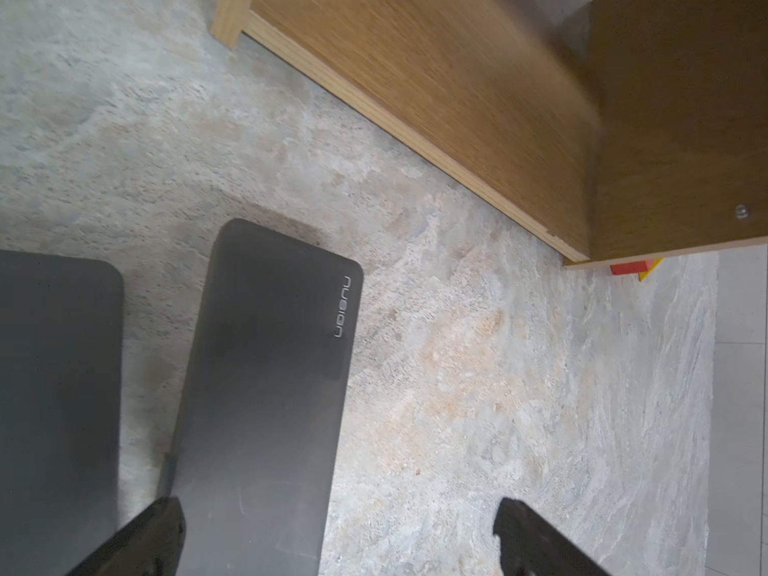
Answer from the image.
**Question:** Horizontally speaking, is the branded matte black rectangular case at pixel (254, 450) right of the tool tip? Reply YES or NO.
**Answer:** NO

**Question:** How far back from the lens is the branded matte black rectangular case at pixel (254, 450)?
**Answer:** 13.8 centimeters from the camera.

